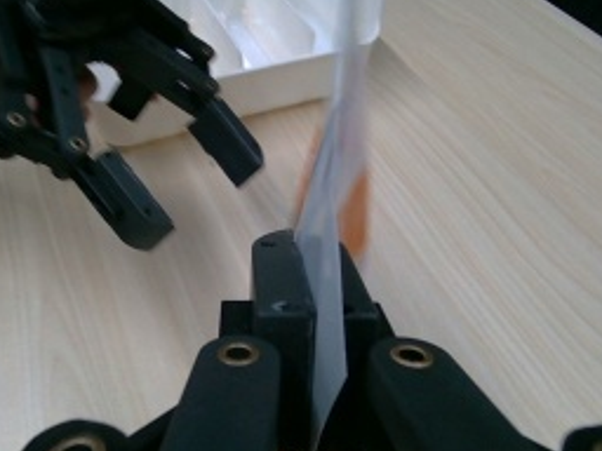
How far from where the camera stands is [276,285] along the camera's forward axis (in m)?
0.086

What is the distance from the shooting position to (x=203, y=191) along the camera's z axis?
0.350m

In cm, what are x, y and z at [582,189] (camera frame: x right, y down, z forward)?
(19.6, -2.6, 38.4)

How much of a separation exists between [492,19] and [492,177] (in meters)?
0.223

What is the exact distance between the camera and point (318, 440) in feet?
0.256

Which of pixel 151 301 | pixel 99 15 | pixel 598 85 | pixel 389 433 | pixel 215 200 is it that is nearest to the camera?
pixel 389 433

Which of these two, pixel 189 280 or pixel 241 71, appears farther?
pixel 241 71

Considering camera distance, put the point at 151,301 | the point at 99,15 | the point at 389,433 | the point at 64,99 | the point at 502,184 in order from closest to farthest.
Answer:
the point at 389,433 → the point at 64,99 → the point at 99,15 → the point at 151,301 → the point at 502,184

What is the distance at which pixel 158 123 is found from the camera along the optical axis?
357mm

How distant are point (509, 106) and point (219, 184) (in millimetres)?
248

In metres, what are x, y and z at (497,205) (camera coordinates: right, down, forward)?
(0.132, -0.014, 0.365)

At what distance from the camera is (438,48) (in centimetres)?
48.4

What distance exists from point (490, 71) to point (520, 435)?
1.510 ft

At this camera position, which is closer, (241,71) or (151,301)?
(151,301)

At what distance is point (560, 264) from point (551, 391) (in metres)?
0.088

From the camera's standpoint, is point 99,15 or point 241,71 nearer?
point 99,15

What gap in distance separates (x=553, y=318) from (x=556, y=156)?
0.145m

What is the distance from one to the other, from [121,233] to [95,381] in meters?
0.108

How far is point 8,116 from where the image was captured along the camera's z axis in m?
0.176

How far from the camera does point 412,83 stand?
44.7 centimetres

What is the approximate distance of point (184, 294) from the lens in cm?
29.8

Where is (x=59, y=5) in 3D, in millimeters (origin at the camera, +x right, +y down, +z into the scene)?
(-99, -91, 201)

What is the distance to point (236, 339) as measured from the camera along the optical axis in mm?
74
